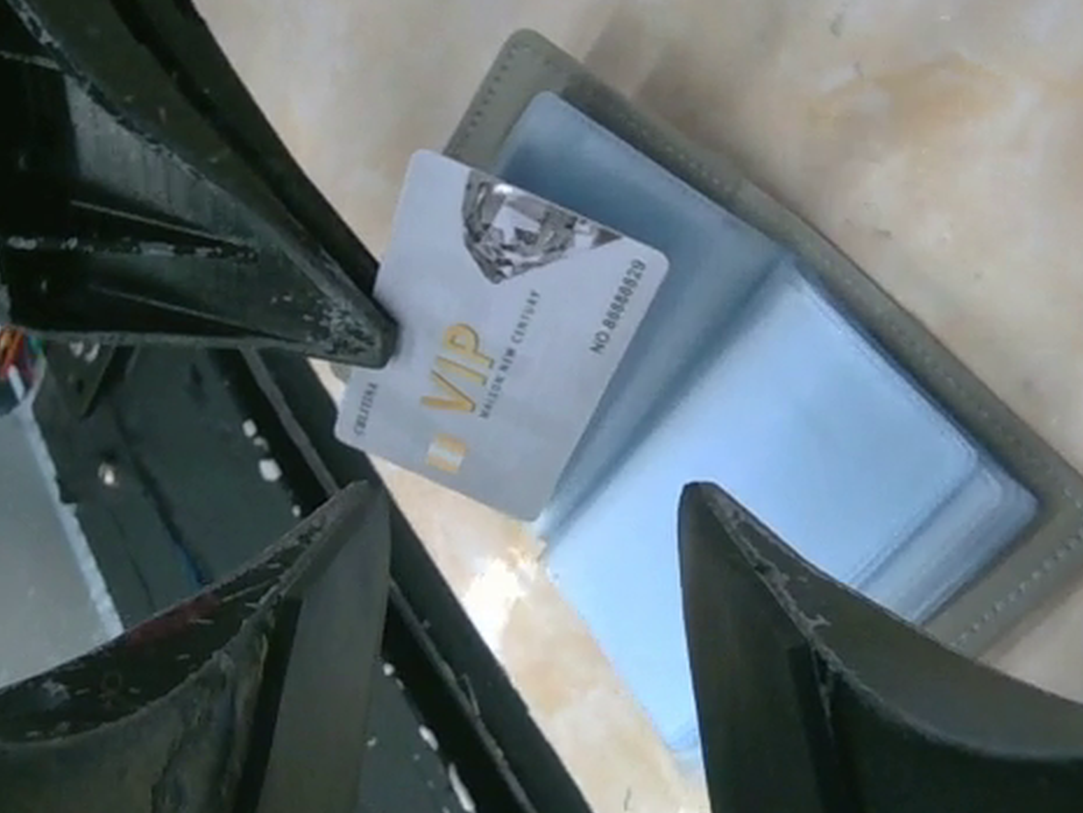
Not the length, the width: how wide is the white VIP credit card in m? 0.053
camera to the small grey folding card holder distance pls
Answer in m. 0.204
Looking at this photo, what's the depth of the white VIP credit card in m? 0.207
